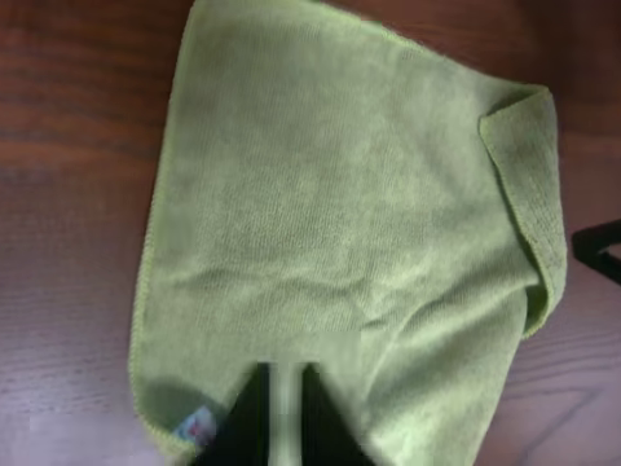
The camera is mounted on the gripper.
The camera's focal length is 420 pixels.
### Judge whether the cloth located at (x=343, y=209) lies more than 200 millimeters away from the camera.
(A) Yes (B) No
A

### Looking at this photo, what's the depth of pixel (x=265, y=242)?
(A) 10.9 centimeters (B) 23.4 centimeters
B

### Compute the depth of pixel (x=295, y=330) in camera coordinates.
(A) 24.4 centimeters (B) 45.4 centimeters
A

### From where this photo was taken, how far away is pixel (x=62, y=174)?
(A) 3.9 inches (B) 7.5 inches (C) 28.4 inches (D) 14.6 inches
B

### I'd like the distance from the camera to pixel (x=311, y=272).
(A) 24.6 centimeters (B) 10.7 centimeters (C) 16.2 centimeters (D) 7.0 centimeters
A

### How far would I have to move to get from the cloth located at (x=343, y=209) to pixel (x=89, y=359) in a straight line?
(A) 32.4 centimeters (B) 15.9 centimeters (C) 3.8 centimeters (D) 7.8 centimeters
B

